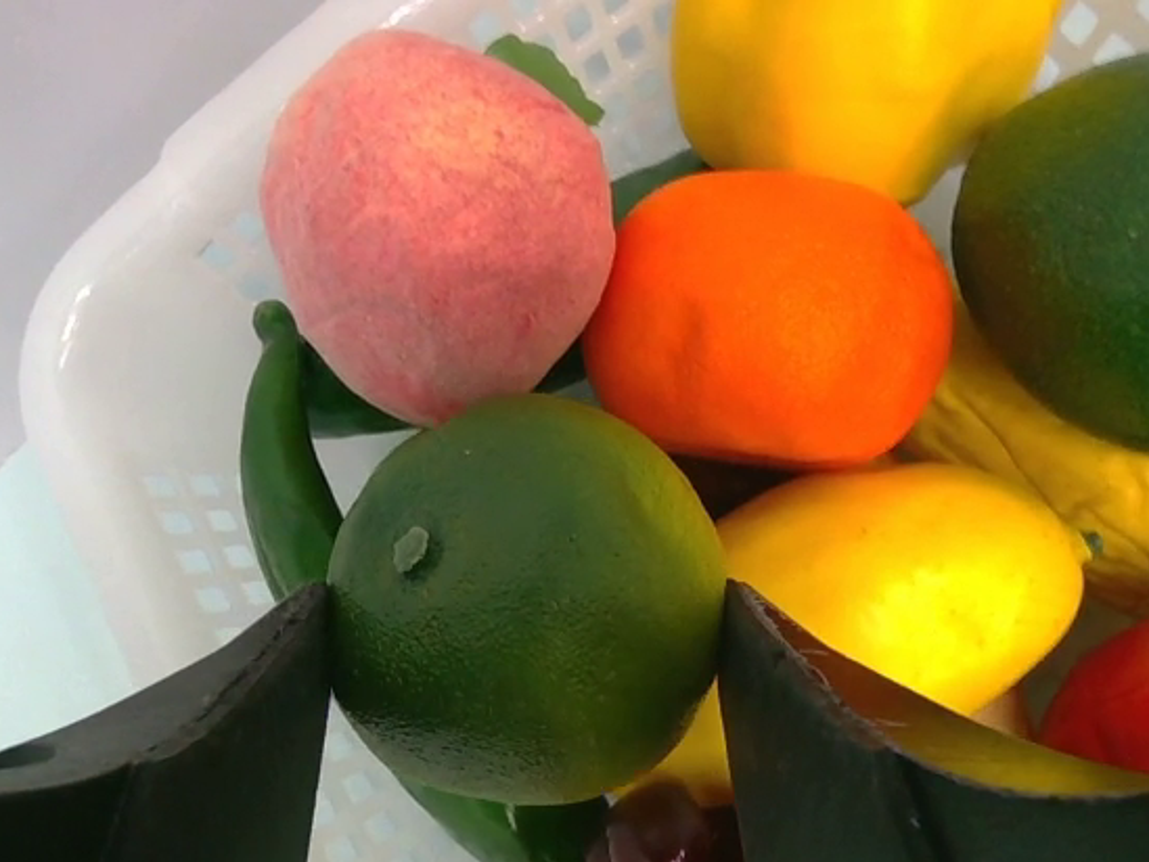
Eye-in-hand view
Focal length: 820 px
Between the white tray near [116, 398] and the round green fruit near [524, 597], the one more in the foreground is the round green fruit.
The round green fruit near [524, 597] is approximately 6.5 cm in width.
